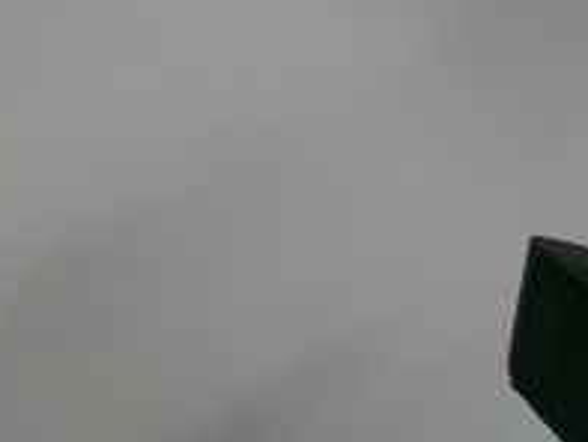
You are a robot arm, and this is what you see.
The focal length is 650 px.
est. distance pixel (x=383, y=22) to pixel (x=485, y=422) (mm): 147
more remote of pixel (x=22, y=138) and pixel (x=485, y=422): pixel (x=22, y=138)
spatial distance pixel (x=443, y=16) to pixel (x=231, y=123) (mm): 90
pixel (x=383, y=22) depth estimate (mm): 245
